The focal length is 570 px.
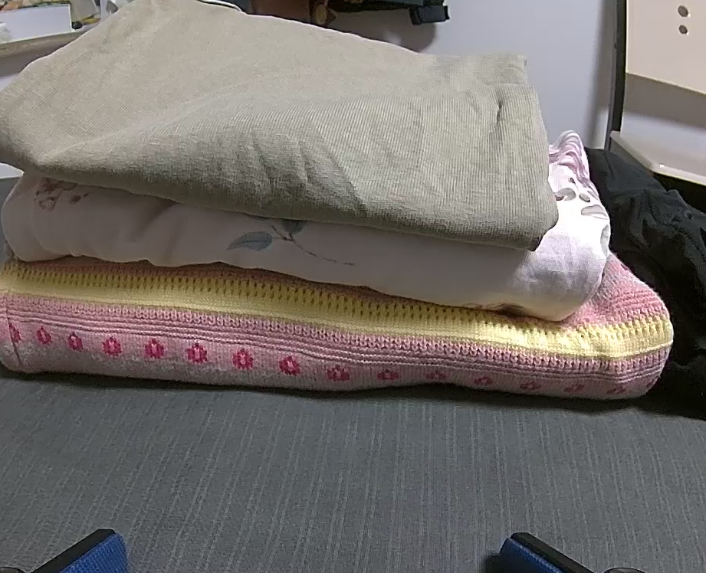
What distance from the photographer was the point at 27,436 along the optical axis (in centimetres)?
17.2

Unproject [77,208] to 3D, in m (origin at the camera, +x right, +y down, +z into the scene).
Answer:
(-0.092, -0.030, 0.179)

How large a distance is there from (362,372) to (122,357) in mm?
85

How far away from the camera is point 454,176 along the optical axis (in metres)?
0.164

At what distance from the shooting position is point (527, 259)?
0.169m

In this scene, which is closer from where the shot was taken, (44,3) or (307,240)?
(307,240)

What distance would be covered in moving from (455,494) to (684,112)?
1492mm

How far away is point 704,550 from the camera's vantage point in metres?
0.136

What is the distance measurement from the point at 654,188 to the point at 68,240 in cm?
23.9

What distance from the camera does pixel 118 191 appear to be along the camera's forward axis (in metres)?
0.176

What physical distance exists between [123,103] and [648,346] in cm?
20.0

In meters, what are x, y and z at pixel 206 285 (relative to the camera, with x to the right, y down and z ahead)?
(-0.049, -0.001, 0.191)

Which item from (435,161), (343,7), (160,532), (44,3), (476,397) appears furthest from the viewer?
(343,7)

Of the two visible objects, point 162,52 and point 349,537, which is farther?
point 162,52

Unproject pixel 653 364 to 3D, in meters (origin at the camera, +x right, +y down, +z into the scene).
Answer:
(0.105, 0.023, 0.181)

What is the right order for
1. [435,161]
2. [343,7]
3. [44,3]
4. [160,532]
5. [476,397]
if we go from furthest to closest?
[343,7], [44,3], [476,397], [435,161], [160,532]

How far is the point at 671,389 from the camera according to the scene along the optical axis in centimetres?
18.9

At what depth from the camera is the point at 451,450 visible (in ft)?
0.571

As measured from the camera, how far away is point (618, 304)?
0.602 ft

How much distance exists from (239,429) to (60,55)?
0.154 meters

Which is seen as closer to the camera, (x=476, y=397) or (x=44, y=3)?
(x=476, y=397)

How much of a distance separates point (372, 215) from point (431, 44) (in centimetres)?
137.4

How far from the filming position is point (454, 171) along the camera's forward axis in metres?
0.166
